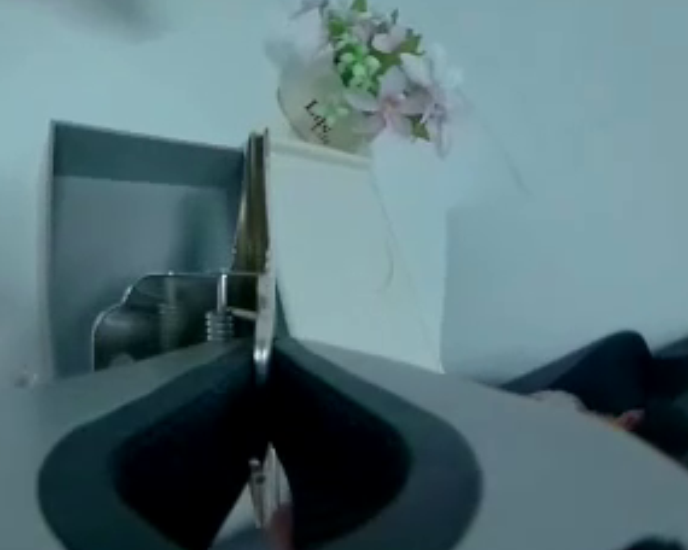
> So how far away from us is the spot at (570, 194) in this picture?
62.5 centimetres.
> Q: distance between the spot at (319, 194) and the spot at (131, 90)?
17.4 centimetres.
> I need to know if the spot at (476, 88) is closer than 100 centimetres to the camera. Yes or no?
Yes.
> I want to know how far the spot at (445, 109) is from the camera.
32.6 centimetres.
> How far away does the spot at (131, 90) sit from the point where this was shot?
22.8 centimetres.
